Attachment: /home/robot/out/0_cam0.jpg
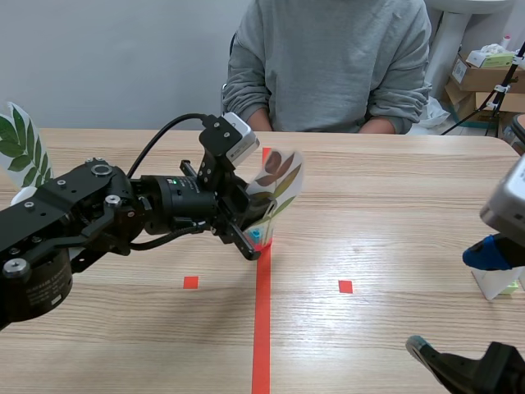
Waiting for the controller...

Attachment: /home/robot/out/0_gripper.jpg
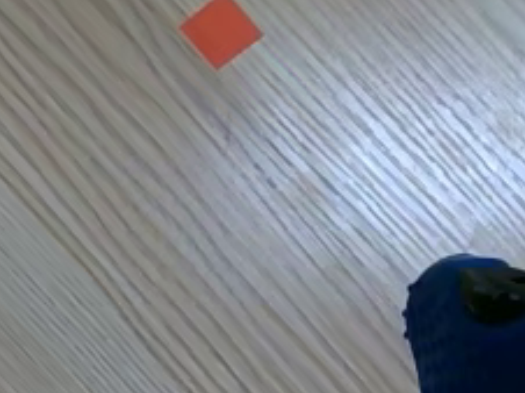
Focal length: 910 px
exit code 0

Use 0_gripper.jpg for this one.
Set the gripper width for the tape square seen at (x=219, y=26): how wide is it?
21 mm
